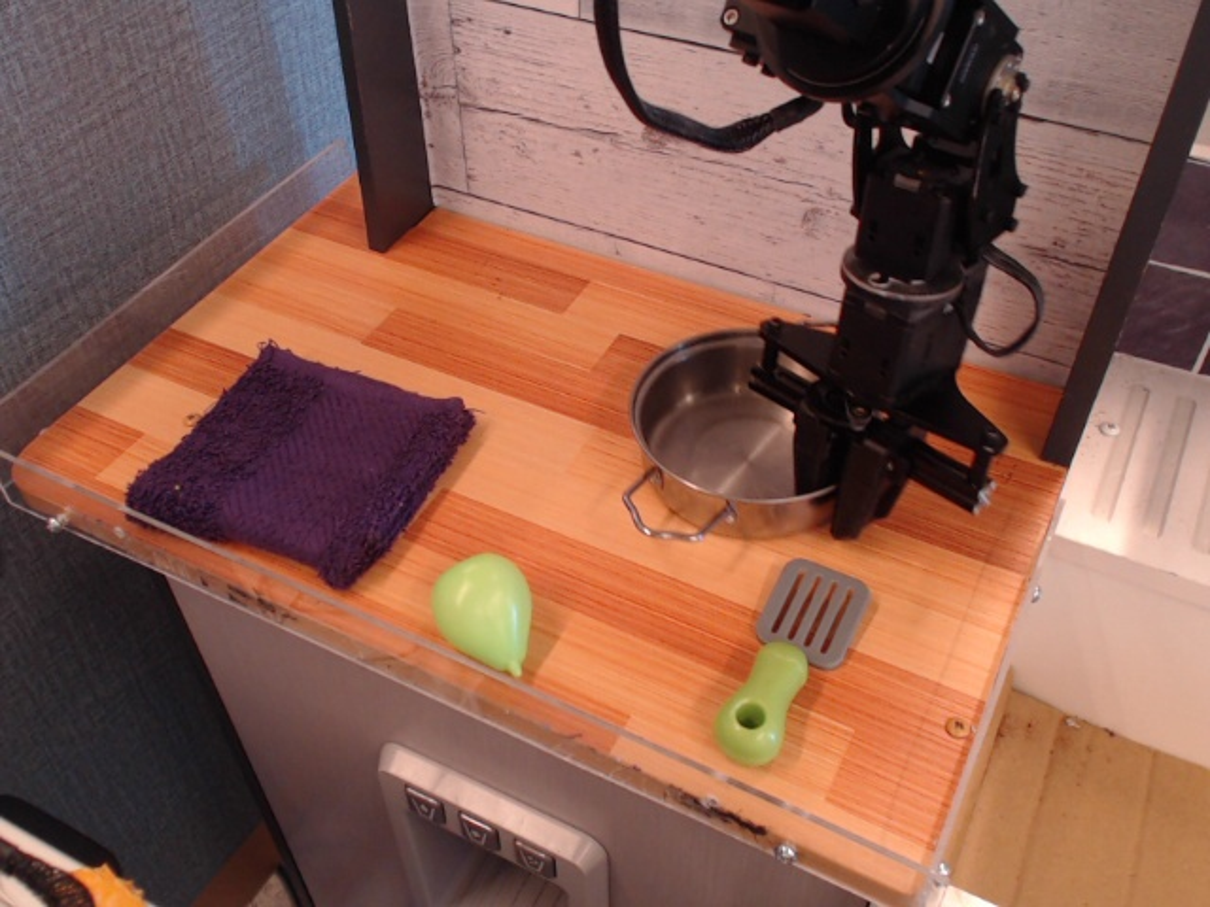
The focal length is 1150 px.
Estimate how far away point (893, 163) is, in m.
0.369
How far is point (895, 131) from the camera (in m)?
0.382
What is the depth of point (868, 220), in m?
0.375
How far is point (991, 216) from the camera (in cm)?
36.8
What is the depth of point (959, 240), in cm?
37.0
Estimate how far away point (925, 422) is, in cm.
39.3
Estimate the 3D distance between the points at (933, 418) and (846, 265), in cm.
6.1
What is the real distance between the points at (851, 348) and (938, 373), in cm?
3.7
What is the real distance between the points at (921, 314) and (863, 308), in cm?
2.0
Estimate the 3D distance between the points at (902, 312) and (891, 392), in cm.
3.0
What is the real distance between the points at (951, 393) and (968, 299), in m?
0.033
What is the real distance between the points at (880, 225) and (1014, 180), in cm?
4.5
